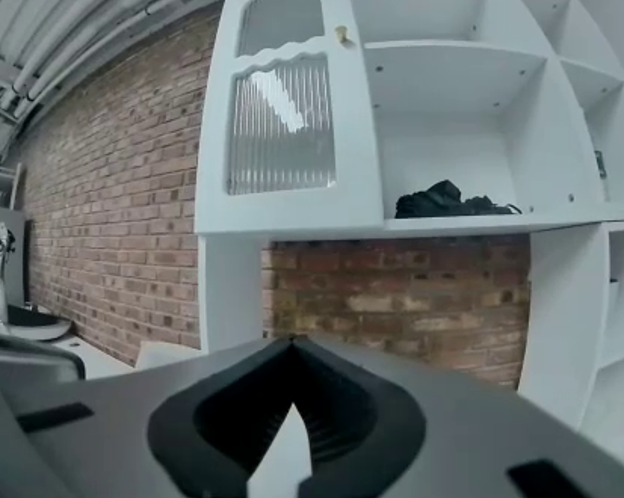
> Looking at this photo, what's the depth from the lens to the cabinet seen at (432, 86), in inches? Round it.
16
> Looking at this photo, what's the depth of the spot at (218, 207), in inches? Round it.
13
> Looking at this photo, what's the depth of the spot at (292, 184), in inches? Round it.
13
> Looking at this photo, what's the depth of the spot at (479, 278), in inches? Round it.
22
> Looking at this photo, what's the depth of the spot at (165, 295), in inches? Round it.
29
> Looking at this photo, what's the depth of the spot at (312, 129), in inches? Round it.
13
